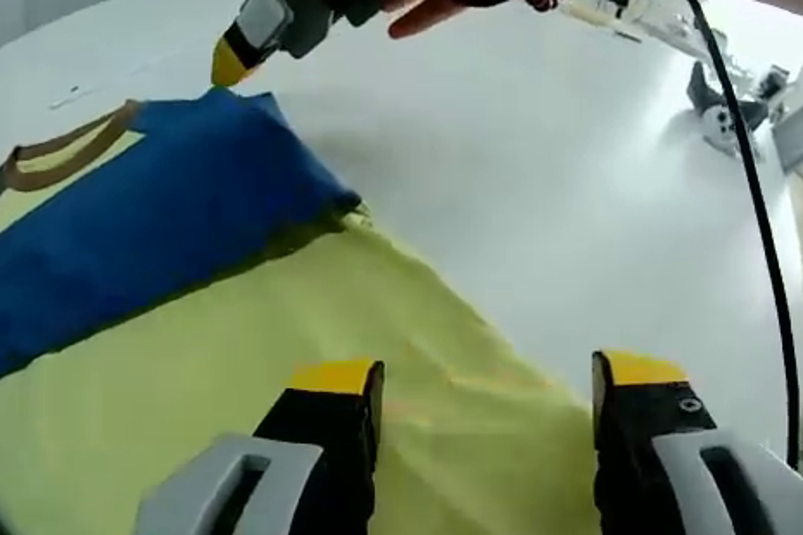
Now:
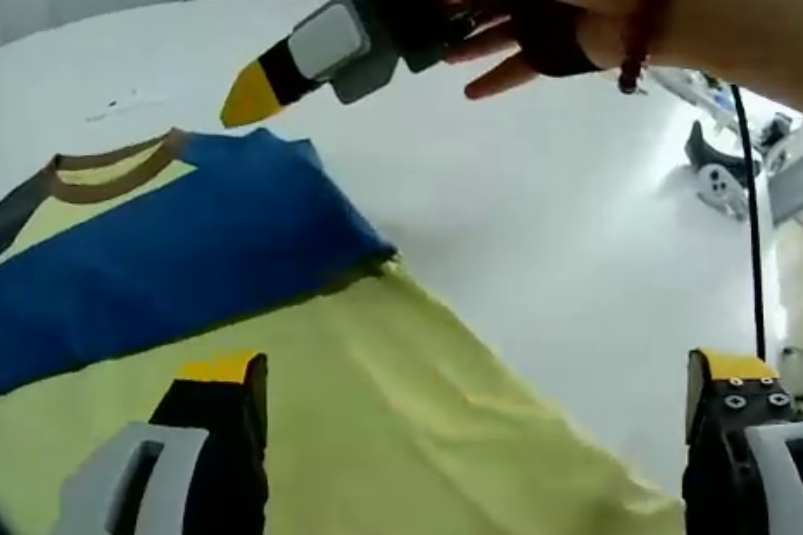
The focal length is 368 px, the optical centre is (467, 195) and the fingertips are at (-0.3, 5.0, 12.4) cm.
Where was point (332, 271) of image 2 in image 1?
[288, 226]
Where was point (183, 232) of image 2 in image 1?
[129, 201]
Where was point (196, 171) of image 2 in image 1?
[144, 139]
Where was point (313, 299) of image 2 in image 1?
[270, 261]
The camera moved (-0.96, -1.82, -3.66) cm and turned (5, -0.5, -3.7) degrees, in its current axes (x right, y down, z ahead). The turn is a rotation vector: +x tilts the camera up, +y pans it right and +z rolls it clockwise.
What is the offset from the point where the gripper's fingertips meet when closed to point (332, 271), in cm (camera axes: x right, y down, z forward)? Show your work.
Same point in image 1: (288, 226)
Lens distortion: too large to triangulate
Depth ~ 19.1 cm
Right of the camera ~ -7.5 cm
Down from the camera ~ 4.2 cm
From the fingertips = (right, down, depth) - fingertips = (-7.5, 4.2, 19.1) - (-0.3, 5.0, 12.4) = (-7.2, -0.8, 6.7) cm
Would closing now pinch that exact spot? no
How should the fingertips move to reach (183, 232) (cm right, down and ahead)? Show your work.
Same point in image 1: (129, 201)
Lens distortion: too large to triangulate
Depth ~ 16.7 cm
Right of the camera ~ -16.7 cm
Down from the camera ~ 2.1 cm
From the fingertips = (right, down, depth) - fingertips = (-16.7, 2.1, 16.7) - (-0.3, 5.0, 12.4) = (-16.4, -2.9, 4.3) cm
Would closing now pinch that exact spot? no
